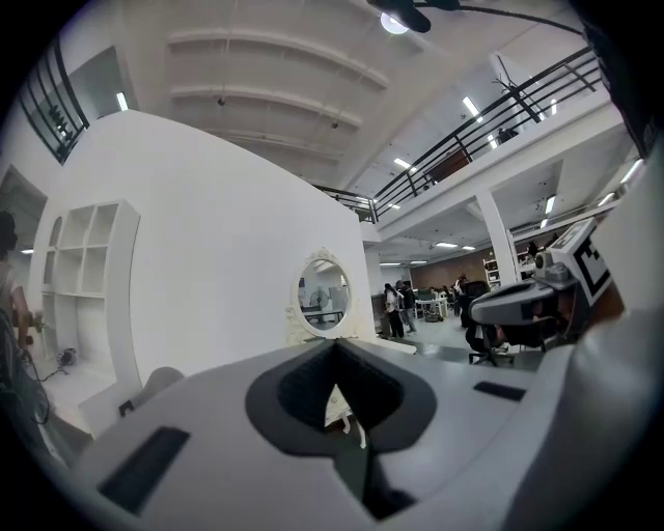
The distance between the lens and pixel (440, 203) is 2.47 metres.
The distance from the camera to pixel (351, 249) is 1.49 metres.
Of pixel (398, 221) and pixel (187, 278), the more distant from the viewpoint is pixel (398, 221).
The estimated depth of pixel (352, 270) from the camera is 1.43 metres.
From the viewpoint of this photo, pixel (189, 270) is 0.86 metres away.
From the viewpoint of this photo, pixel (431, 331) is 4.05 metres away.
